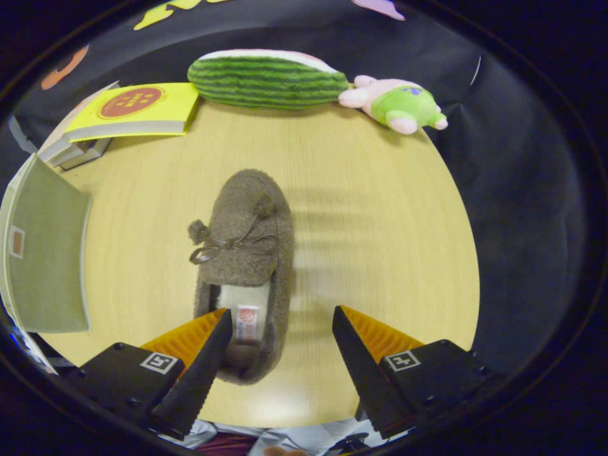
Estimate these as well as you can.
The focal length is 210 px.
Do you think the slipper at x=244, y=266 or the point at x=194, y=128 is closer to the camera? slipper at x=244, y=266
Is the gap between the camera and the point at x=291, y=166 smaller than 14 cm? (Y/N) N.
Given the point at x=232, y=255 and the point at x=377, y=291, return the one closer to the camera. point at x=232, y=255
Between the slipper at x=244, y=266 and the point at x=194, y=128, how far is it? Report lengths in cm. 33.0
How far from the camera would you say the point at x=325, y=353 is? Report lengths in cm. 19.2
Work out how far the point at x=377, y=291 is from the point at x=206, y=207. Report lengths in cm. 24.5
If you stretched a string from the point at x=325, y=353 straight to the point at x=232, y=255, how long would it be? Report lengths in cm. 16.3
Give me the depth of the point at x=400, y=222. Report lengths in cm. 27.4
